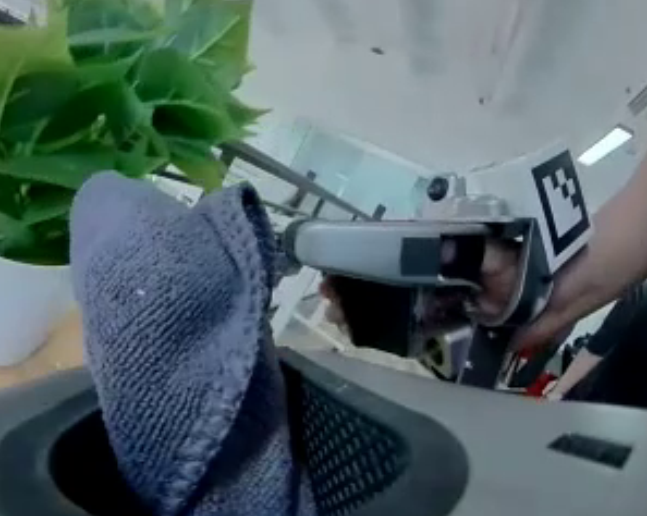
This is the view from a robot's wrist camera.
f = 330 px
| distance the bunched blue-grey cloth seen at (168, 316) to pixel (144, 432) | 0.03 m |
